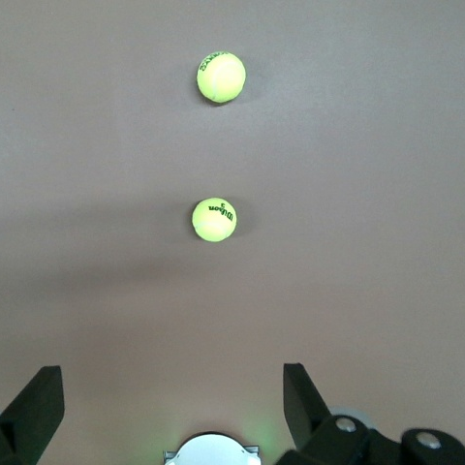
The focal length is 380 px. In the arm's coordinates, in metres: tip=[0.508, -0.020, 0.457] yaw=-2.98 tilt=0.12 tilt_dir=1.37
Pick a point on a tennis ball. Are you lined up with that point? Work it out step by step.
Tennis ball: at (220, 77)
Where the gripper would land: (199, 211)
Gap right in the image ≈ 0.032 m
Gap up in the image ≈ 0.185 m
Image right, in the arm's axes = (cos(yaw), sin(yaw)) = (cos(-2.98), sin(-2.98)) = (-0.987, -0.161)
Image up, in the arm's axes = (-sin(yaw), cos(yaw)) = (0.161, -0.987)
Move = gap right · image right + gap up · image up = 0.032 · (-0.987, -0.161) + 0.185 · (0.161, -0.987) = (-0.002, -0.188) m
New position = tip + move = (0.508, -0.020) + (-0.002, -0.188) = (0.506, -0.208) m
Length of the move = √((-0.002)² + (-0.188)²) = 0.188 m
Lined up (within 0.02 m)? 0.188 ≥ 0.02, so no
